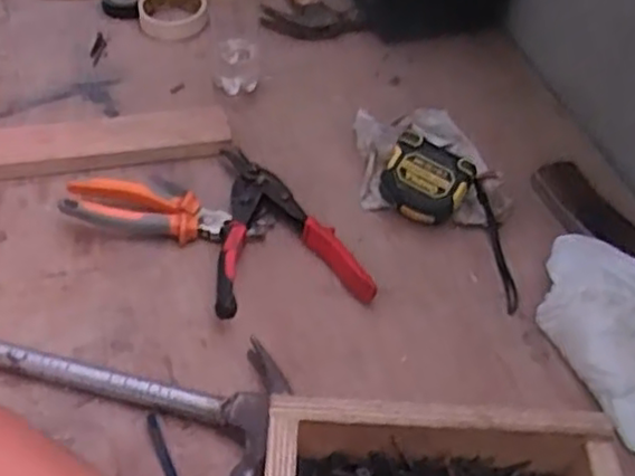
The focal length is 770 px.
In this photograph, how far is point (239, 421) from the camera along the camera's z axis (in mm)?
576

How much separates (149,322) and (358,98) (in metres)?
0.375

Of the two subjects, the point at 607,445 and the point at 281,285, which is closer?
the point at 607,445

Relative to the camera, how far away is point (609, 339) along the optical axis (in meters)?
0.629

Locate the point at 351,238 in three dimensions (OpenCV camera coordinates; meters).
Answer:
(0.033, 0.001, 0.756)

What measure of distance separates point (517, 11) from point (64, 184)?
23.06 inches

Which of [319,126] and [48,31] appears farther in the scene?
[48,31]

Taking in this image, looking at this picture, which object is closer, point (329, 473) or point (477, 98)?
point (329, 473)

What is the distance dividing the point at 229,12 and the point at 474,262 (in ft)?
1.383

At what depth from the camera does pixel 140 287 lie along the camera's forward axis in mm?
686

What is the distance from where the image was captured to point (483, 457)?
50.7 cm

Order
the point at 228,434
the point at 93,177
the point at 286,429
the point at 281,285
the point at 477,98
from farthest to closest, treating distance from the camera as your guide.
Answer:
the point at 477,98 → the point at 93,177 → the point at 281,285 → the point at 228,434 → the point at 286,429

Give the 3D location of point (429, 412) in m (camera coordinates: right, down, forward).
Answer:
(0.071, 0.110, 0.490)

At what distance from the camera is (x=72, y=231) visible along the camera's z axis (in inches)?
28.58

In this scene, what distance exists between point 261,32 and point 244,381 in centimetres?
48.5

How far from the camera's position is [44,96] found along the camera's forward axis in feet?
2.909

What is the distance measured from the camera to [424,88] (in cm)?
92.8

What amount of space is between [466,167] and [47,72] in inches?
20.28

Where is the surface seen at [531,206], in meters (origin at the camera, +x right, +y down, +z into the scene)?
(0.213, -0.032, 0.779)

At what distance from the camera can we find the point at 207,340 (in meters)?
0.658

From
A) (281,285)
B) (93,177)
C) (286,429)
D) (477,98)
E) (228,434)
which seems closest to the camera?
(286,429)

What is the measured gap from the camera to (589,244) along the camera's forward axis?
68.9cm

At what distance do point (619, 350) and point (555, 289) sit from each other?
0.075 m
